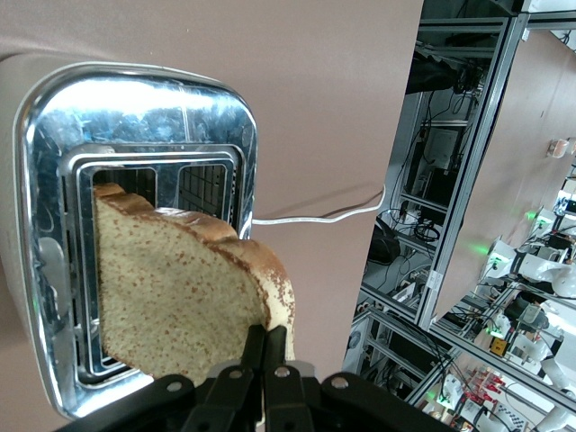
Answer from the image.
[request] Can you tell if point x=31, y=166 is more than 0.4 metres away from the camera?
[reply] nope
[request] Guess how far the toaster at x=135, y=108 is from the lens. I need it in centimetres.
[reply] 18.9 centimetres
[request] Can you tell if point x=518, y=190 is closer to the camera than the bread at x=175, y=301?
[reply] nope
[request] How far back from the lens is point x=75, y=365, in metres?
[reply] 0.219 metres
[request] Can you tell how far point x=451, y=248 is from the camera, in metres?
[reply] 1.313 metres
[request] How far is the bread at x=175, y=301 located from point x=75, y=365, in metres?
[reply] 0.100 metres
